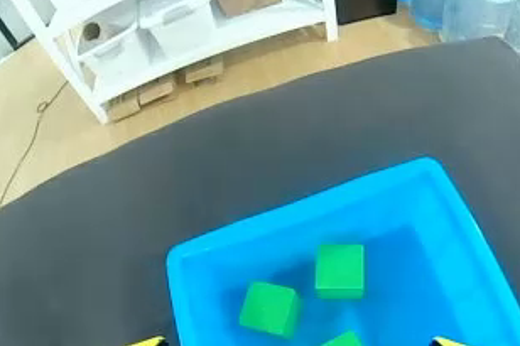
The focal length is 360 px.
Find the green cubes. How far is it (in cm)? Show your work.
Position in the image: (269, 311)
Opposite edges: (244, 302), (296, 315)
Size in the image = √((296 − 244)² + (315 − 302)²) = 54 px
Actual size ≈ 3.4 cm
Depth = focal length × actual size / size in the image = 360 × 3.4 / 54 = 22.7 cm
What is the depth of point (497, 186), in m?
0.271
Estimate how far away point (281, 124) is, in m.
0.320
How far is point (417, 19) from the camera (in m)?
1.411
